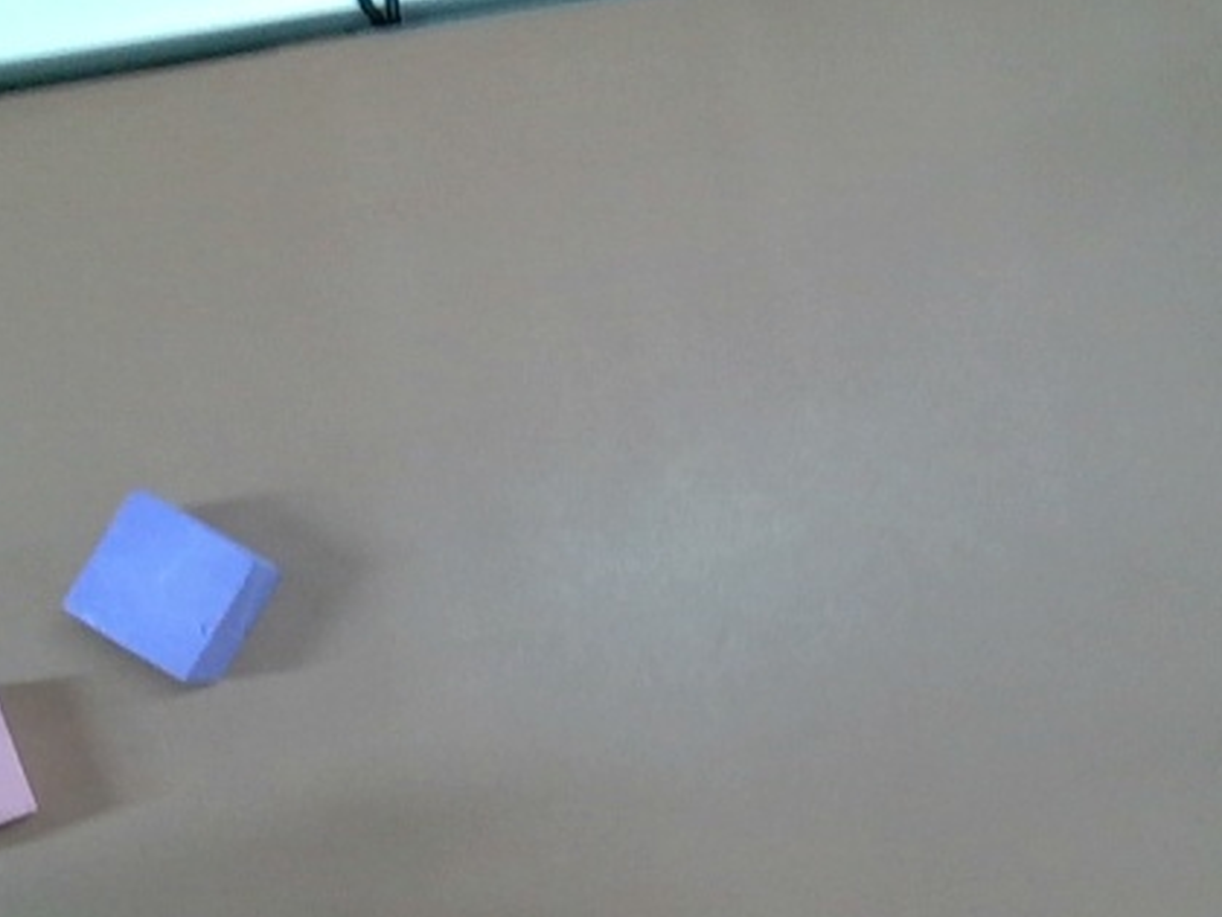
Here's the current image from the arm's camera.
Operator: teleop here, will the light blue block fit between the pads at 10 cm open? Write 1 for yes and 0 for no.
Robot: 1
